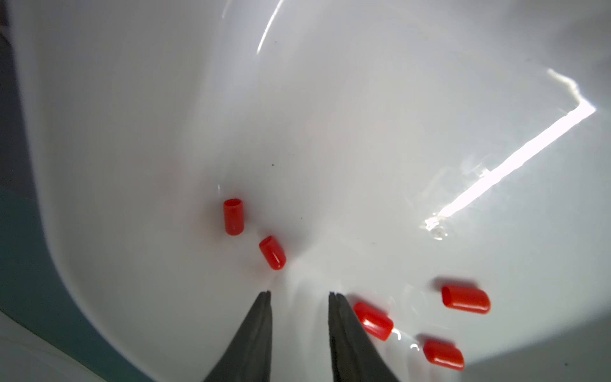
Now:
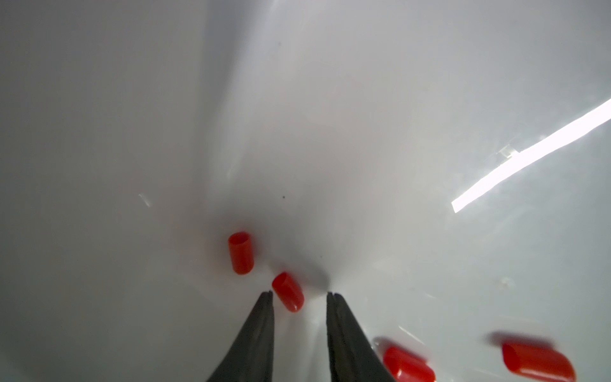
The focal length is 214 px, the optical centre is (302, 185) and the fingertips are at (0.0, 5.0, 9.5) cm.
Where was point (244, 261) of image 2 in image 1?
[236, 222]
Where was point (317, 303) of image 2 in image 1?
[296, 265]
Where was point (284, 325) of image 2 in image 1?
[268, 284]
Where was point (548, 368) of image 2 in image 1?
[472, 301]
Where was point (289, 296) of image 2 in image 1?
[273, 256]
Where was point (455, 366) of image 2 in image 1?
[409, 315]
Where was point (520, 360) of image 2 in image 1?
[453, 297]
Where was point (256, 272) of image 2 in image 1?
[245, 233]
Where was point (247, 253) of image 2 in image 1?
[238, 215]
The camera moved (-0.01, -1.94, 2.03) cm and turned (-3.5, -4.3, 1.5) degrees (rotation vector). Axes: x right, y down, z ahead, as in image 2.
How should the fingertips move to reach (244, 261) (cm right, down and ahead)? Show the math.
Match in image 1: (236, 222)
Lens distortion: small
With the camera's turn undone = (236, 222) rotated by (3.5, 4.3, -1.5) degrees = (255, 210)
Shift in y = 210 − 261 = -51 px
Pixels from centre = 210 − 185 = 25 px
Depth = (focal length × move down − pixels from centre × move ahead) / shift = (214 × (-1.94) − 25 × 2.03) / (-51) = (-415.16 − 50.75) / (-51) = -465.91 / (-51) = 9.1 cm
Right of the camera ≈ -2.5 cm
Down from the camera ≈ 3.0 cm
Offset = (right, down, depth) − fingertips = (-2.5, 3.0, 9.1) − (0.0, 5.0, 9.5) = (-2.5, -2.0, -0.4) cm
If I closed now, would that point be between the fingertips? no
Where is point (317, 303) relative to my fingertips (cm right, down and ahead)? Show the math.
Match in image 1: (296, 265)
Lens distortion: small
With the camera's turn undone = (296, 265) rotated by (3.5, 4.3, -1.5) degrees = (314, 250)
Shift in y = 250 − 303 = -53 px
Pixels from centre = 250 − 185 = 65 px
Depth = (focal length × move down − pixels from centre × move ahead) / shift = (214 × (-1.94) − 65 × 2.03) / (-53) = (-415.16 − 131.95) / (-53) = -547.11 / (-53) = 10.3 cm
Right of the camera ≈ 0.7 cm
Down from the camera ≈ 5.3 cm
Offset = (right, down, depth) − fingertips = (0.7, 5.3, 10.3) − (0.0, 5.0, 9.5) = (0.7, 0.3, 0.8) cm
If I closed now, would that point be between the fingertips? maybe
